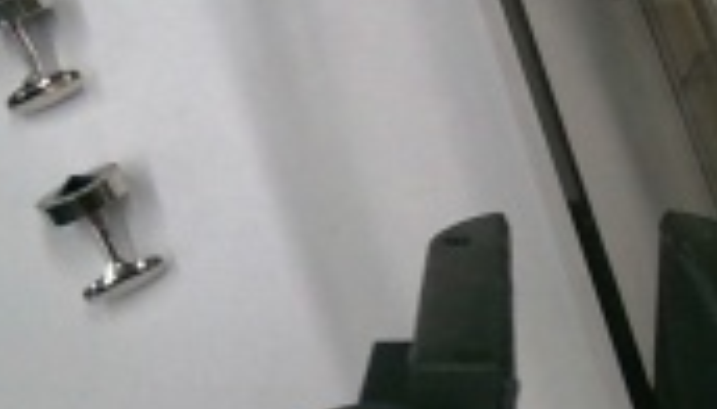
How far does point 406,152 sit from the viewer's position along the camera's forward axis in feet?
0.65

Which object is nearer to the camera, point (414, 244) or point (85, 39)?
point (414, 244)

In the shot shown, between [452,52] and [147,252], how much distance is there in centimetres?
7.9

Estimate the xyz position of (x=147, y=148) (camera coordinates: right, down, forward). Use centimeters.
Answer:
(-4.5, -1.2, 20.9)

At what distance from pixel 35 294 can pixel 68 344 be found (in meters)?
0.01

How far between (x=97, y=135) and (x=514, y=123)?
92 millimetres

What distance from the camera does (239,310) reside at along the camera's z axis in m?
0.20

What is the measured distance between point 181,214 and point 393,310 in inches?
2.01

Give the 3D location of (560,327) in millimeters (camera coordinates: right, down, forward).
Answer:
(42, 25, 183)

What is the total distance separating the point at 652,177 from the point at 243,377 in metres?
0.10

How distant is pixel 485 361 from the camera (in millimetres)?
75

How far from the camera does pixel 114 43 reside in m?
0.22

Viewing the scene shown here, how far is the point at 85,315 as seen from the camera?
0.20 m

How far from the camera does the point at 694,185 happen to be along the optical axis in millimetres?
184

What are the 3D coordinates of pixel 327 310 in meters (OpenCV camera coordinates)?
(-0.006, 0.022, 0.193)

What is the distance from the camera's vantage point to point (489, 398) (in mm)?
74

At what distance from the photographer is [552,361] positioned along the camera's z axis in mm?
182

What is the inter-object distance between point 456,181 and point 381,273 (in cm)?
2.5

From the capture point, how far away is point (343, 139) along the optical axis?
20.1 cm
